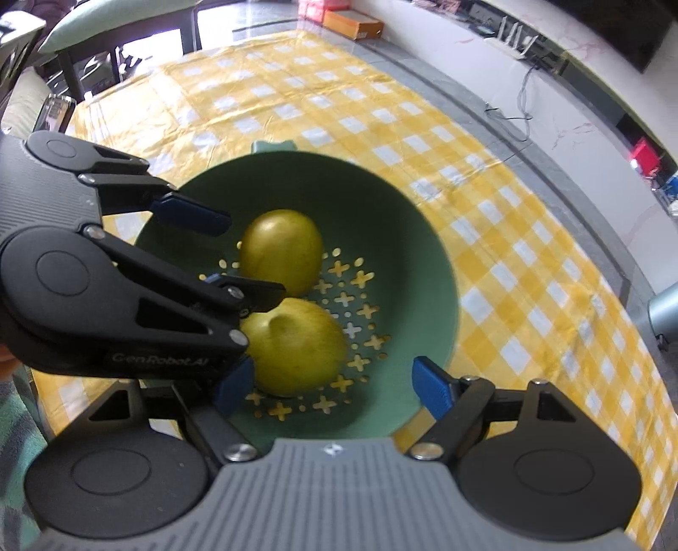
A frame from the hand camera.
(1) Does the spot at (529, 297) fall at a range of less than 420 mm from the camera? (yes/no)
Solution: yes
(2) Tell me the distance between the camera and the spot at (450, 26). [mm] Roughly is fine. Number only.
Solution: 1118
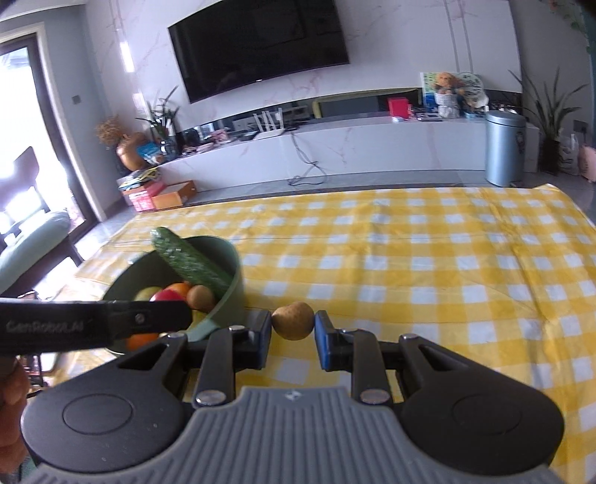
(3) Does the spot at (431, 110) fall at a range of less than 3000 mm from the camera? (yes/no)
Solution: yes
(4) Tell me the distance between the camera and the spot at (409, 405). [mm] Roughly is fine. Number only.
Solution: 50
